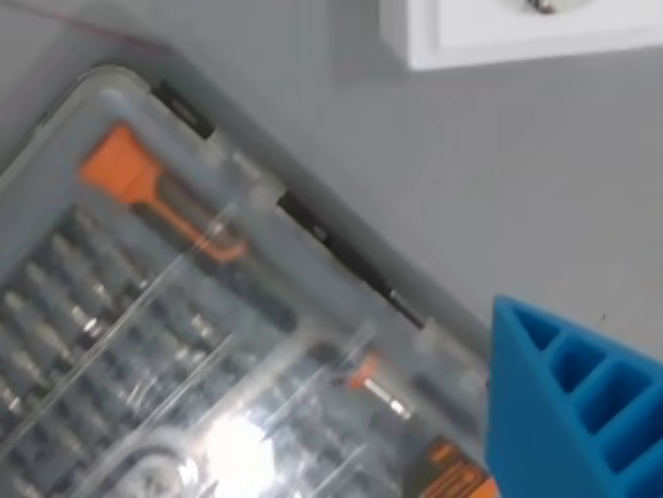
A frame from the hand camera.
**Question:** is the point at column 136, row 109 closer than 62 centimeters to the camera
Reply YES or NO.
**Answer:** YES

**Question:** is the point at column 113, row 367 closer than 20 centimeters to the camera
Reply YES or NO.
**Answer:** NO

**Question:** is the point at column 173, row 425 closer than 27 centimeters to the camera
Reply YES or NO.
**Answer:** NO

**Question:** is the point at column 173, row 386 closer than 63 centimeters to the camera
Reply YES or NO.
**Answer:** YES

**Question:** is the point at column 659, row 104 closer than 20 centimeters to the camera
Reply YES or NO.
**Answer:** NO

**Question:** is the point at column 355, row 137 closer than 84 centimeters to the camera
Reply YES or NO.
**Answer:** YES

